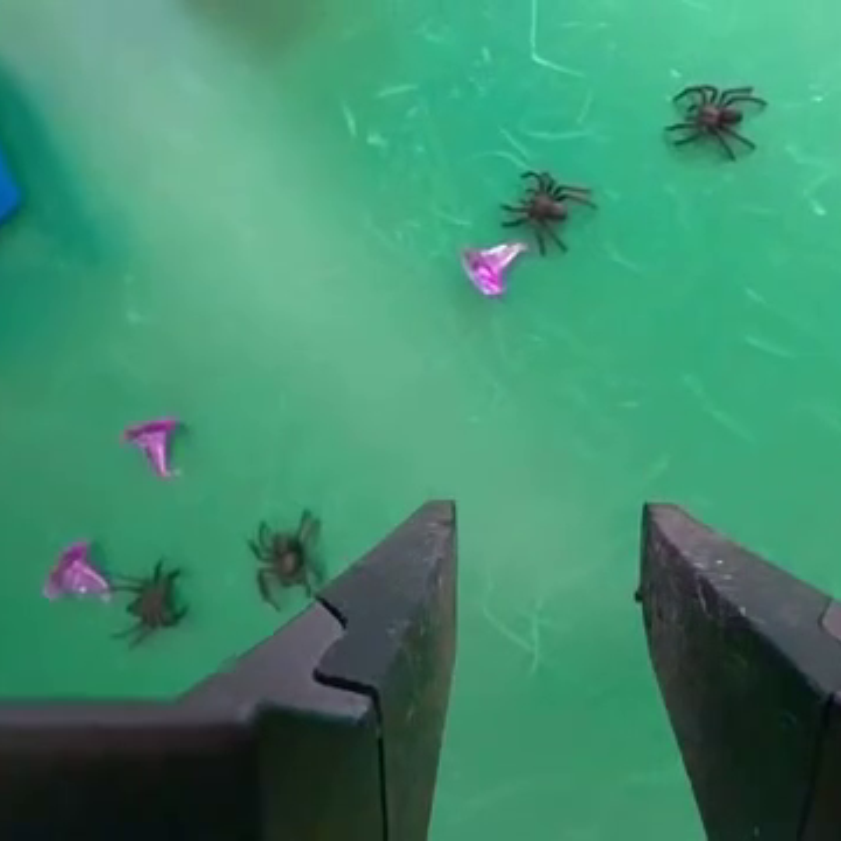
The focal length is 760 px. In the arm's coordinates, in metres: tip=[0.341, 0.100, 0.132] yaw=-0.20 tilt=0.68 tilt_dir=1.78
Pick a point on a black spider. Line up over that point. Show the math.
Black spider: at (713, 113)
Spot straight below the gripper: (662, 581)
Offset right in the picture ≈ 0.026 m
Offset up in the picture ≈ 0.164 m
Picture right, in the arm's axes = (cos(yaw), sin(yaw)) = (cos(-0.20), sin(-0.20)) = (0.980, -0.199)
Picture up, in the arm's axes = (-sin(yaw), cos(yaw)) = (0.199, 0.980)
Move = offset right * picture right + offset up * picture up = 0.026 * (0.980, -0.199) + 0.164 * (0.199, 0.980) = (0.058, 0.156) m
Target = tip + move = (0.341, 0.100) + (0.058, 0.156) = (0.399, 0.256) m
Distance to move = sqrt(0.058^2 + 0.156^2) = 0.166 m
Lined up already (within 0.02 m)? 0.166 >= 0.02, so no
